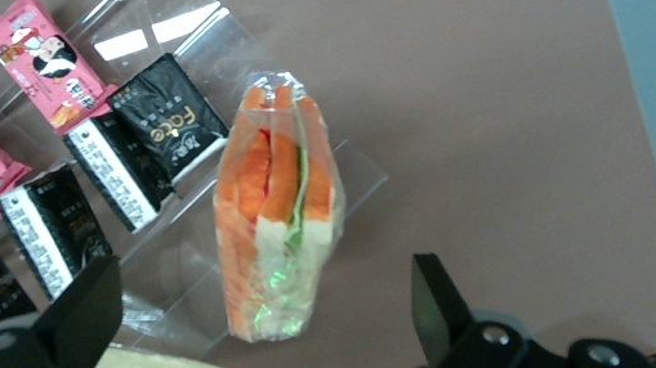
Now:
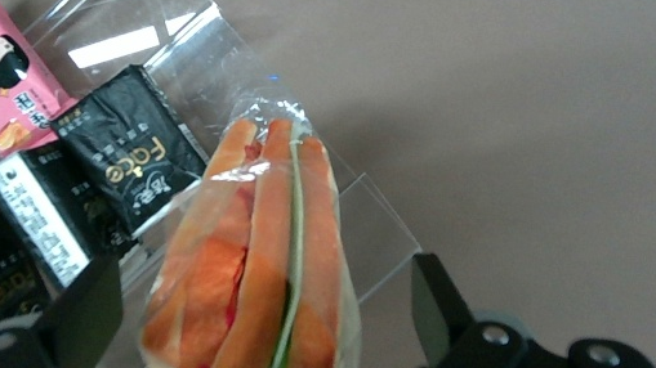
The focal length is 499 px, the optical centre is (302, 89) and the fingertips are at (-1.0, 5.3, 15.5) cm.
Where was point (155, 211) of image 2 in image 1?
[188, 162]
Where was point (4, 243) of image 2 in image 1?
[72, 193]
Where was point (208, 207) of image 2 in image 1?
[241, 138]
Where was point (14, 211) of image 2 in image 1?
[89, 161]
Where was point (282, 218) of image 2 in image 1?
[291, 142]
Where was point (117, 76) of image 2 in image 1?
[157, 61]
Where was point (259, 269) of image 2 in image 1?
[280, 168]
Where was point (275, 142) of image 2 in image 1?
[281, 99]
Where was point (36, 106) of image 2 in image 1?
[84, 90]
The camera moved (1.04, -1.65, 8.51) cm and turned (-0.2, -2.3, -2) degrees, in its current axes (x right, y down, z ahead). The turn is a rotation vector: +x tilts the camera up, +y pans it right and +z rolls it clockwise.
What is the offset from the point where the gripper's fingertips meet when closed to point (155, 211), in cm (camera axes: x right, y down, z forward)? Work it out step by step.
Match in image 1: (188, 162)
Lens distortion: small
Without the rotation = (188, 162) rotated by (0.2, 2.3, 2) degrees = (207, 156)
Shift in y = 156 − 211 = -55 px
Pixels from centre = 156 − 89 = 67 px
Depth = (focal length × move down − pixels from centre × move ahead) ÷ shift = (499 × (-1.65) − 67 × 8.51) ÷ (-55) = (-823.35 − 570.17) ÷ (-55) = -1393.52 ÷ (-55) = 25.3 cm
Right of the camera = (x − centre x) × depth ÷ focal length = (155 − 302) × 25.3 ÷ 499 = -7.5 cm
Down from the camera = (y − centre y) × depth ÷ focal length = (211 − 89) × 25.3 ÷ 499 = 6.2 cm
Offset = (right, down, depth) − fingertips = (-7.5, 6.2, 25.3) − (-1.0, 5.3, 15.5) = (-6.5, 0.9, 9.8) cm
Between the fingers? no
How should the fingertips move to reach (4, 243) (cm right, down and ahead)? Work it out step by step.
Match in image 1: (72, 193)
Lens distortion: small
Without the rotation = (72, 193) rotated by (0.2, 2.3, 2) degrees = (93, 182)
Shift in x = 93 − 4 = 89 px
Pixels from centre = 93 − 302 = -209 px
Depth = (focal length × move right − pixels from centre × move ahead) ÷ shift = (499 × 1.04 − (-209) × 8.51) ÷ 89 = (518.96 − (-1778.59)) ÷ 89 = 2297.55 ÷ 89 = 25.8 cm
Right of the camera ≈ -15.6 cm
Down from the camera ≈ 8.1 cm
Offset = (right, down, depth) − fingertips = (-15.6, 8.1, 25.8) − (-1.0, 5.3, 15.5) = (-14.6, 2.8, 10.3) cm
Between the fingers? no
